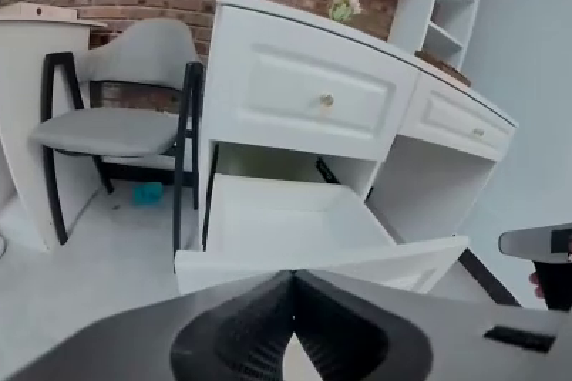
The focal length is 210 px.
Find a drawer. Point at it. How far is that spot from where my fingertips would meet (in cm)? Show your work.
Where the fingertips would meet: pixel (302, 263), depth: about 11.0 cm
Drawer: pixel (288, 86), depth: about 34.9 cm
Ahead = object depth - fingertip depth = 34.9 - 11.0 = 23.9 cm
Right of the fingertips: about -0.8 cm
Down from the fingertips: about -18.7 cm
Total distance = sqrt(ahead^2 + right^2 + down^2) = sqrt(23.9^2 + (-0.8)^2 + (-18.7)^2) = 30.4 cm
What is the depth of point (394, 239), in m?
1.070
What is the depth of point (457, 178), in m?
0.798
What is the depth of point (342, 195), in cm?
54.5
